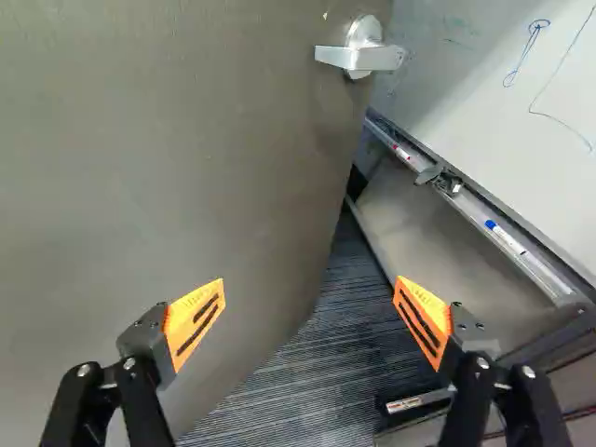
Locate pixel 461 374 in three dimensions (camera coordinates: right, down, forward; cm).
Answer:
(7.2, 6.6, 10.2)

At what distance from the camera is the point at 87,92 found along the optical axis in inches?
6.73

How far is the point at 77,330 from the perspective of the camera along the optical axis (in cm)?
26.9

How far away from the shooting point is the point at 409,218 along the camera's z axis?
1175 mm

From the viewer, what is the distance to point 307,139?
0.39 meters

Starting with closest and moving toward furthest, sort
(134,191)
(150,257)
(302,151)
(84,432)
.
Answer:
(84,432), (134,191), (150,257), (302,151)

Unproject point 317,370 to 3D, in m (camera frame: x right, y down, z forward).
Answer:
(0.045, 0.577, 0.926)

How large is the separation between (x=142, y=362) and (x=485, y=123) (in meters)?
0.91

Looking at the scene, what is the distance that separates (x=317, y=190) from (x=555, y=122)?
22.70 inches

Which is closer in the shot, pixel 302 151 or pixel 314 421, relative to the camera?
pixel 302 151

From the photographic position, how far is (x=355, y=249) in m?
1.45

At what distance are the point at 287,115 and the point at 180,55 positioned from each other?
0.15 metres

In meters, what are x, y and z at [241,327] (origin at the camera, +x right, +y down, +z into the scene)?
(-0.174, 0.255, 0.595)

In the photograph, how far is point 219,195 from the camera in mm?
318

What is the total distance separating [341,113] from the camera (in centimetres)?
41.5

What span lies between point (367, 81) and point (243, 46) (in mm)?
275

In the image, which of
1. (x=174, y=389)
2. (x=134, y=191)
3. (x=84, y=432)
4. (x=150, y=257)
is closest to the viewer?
(x=84, y=432)

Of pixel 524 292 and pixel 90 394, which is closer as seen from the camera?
pixel 90 394

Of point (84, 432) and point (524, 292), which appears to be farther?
point (524, 292)

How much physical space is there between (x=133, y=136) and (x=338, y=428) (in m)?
1.04

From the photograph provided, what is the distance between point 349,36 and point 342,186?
0.30 meters

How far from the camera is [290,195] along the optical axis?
43.6 centimetres

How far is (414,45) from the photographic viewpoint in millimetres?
883
